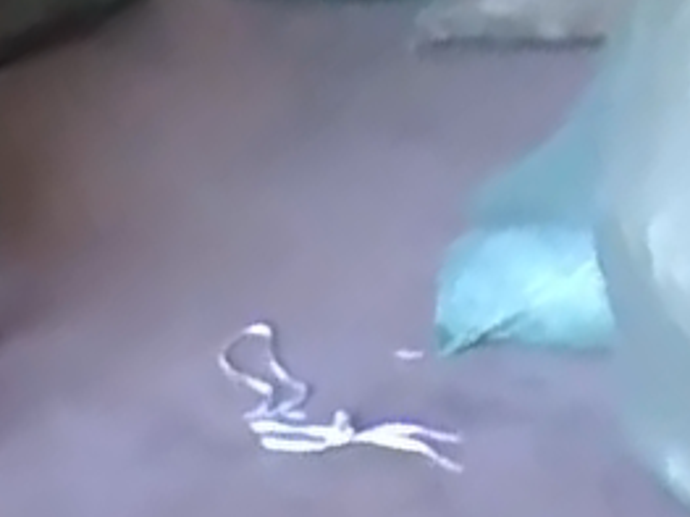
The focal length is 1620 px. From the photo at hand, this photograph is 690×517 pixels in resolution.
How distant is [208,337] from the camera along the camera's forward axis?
6.674ft

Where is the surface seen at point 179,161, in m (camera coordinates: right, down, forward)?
(-0.252, -0.148, 2.499)

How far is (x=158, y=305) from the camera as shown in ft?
6.913

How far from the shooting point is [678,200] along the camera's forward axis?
1337 millimetres

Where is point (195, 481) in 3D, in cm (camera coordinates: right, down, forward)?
(-15.6, 23.4, 170.5)

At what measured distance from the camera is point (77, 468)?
1720 mm

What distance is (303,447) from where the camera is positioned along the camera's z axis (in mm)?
1767

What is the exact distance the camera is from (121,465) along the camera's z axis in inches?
67.90

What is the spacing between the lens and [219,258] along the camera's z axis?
2242 millimetres

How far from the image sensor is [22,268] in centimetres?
226.6

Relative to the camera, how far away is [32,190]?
8.463 feet

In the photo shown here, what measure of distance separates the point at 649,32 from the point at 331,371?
705 mm

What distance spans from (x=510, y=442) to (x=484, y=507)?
0.079 meters

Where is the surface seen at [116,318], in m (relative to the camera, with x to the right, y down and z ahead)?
(-0.288, 0.077, 2.067)
